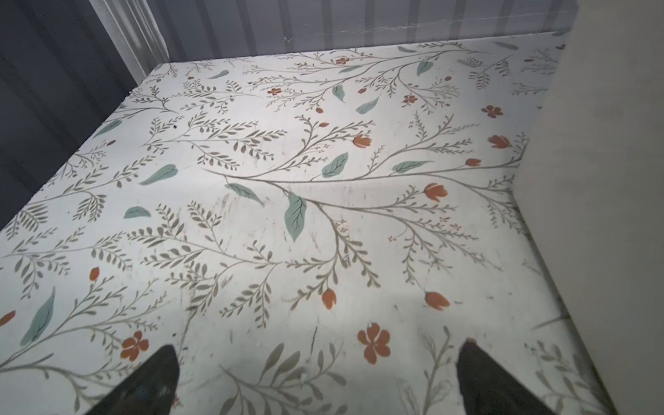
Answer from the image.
### Distance from camera to pixel 375,363: does it exceed 20 centimeters? True or false?
False.

### Say the depth of pixel 639,127.
About 10.3 centimeters.

### What's the z-distance of pixel 381,277 from the camera?
About 16.3 centimeters.

### Depth reading at pixel 137,21?
About 36.7 centimeters.

### I'd like the distance from the camera to pixel 441,351.
About 13.9 centimeters.

### What's the distance to pixel 447,319 from the camera position?
About 14.7 centimeters.

